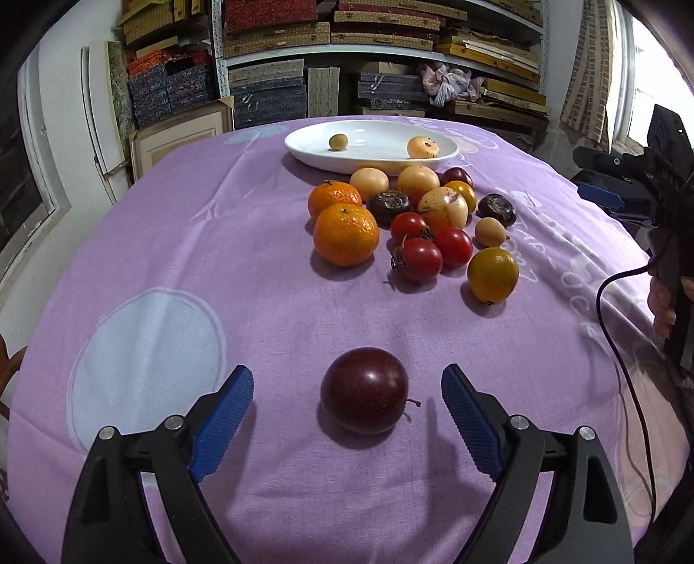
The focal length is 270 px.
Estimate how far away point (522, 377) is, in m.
0.135
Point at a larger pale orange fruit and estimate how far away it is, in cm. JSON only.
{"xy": [423, 148], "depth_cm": 30.8}
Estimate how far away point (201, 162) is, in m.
0.421
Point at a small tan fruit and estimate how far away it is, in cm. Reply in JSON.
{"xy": [337, 141], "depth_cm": 35.4}
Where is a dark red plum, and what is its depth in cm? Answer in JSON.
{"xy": [365, 389], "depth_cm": 10.4}
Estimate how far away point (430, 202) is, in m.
0.204
